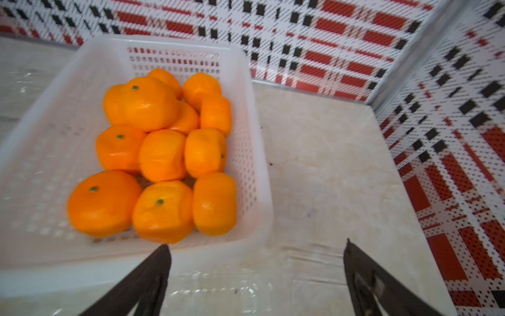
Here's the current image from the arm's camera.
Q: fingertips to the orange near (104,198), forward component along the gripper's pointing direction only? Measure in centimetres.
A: approx. 9.5 centimetres
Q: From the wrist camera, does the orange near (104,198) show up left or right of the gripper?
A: left
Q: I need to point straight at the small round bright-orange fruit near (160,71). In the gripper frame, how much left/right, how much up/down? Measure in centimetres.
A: 17.2 centimetres left, 7.2 centimetres up
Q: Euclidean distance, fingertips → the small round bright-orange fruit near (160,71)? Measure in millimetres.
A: approx. 339 millimetres
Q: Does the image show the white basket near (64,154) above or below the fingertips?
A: above
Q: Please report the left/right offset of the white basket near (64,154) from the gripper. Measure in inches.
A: 9.9 inches left
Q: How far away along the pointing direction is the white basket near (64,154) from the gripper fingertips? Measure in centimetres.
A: approx. 14.4 centimetres
